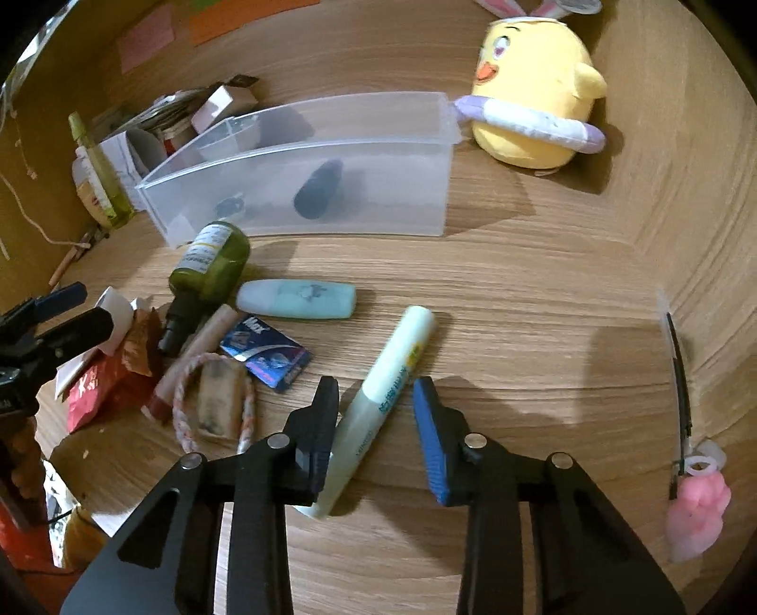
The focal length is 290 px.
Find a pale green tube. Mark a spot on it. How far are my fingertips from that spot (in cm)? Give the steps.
Where the fingertips would meet: pixel (375, 394), depth ≈ 12.9 cm
Pale green tube: pixel (387, 376), depth ≈ 12.1 cm
Forward = object depth − fingertip depth = 12.1 − 12.9 = -0.8 cm
Right of the fingertips ≈ 0.5 cm
Down from the fingertips ≈ -1.0 cm
Total distance = √(forward² + right² + down²) = √((-0.8)² + 0.5² + (-1.0)²) = 1.4 cm
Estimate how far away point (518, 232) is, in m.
0.192
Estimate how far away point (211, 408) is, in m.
0.118
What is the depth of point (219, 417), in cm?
11.6
